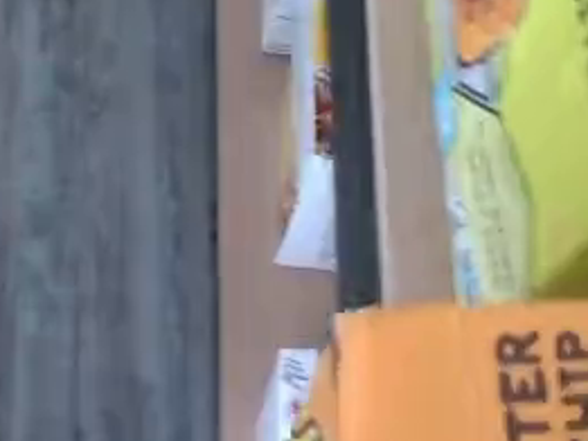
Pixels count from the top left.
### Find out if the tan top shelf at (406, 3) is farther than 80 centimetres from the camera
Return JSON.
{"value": false}

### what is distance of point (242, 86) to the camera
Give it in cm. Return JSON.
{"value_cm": 105.6}

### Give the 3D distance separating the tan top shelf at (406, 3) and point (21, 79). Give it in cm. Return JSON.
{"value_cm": 82.2}

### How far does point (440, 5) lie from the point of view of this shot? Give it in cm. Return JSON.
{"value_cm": 31.6}

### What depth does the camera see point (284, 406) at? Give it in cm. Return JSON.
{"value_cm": 77.3}

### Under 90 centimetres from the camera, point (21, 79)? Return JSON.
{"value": false}

